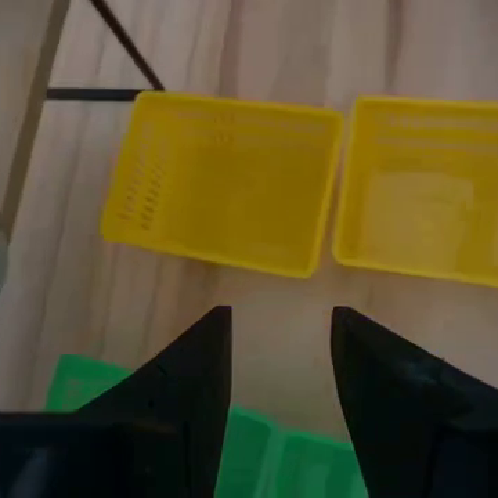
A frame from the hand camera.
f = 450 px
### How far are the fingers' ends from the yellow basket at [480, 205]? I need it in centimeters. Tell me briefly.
Close to 26.1 cm.

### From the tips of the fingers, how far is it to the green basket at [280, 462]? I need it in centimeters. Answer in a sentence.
The fingertips are 17.7 cm from the green basket at [280, 462].

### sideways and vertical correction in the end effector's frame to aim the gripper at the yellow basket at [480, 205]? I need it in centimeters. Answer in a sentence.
To line the gripper up with the yellow basket at [480, 205] in its own frame, it should move 15.3 cm right and 2.0 cm down.

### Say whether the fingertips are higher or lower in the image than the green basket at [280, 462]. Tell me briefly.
The fingertips are higher in the image.

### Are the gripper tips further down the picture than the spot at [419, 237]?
Yes.

